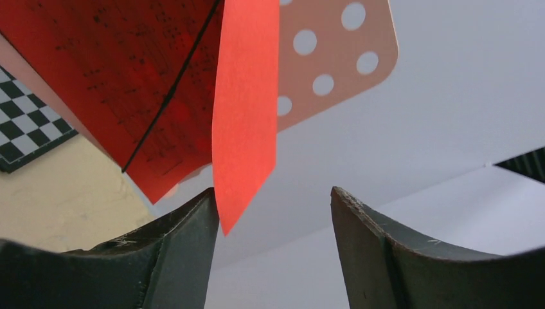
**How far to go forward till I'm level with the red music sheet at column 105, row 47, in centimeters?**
12.4 centimeters.

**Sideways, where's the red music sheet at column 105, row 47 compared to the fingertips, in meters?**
0.130 meters left.

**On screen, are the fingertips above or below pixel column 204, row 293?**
Above.

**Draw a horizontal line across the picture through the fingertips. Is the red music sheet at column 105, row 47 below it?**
No.

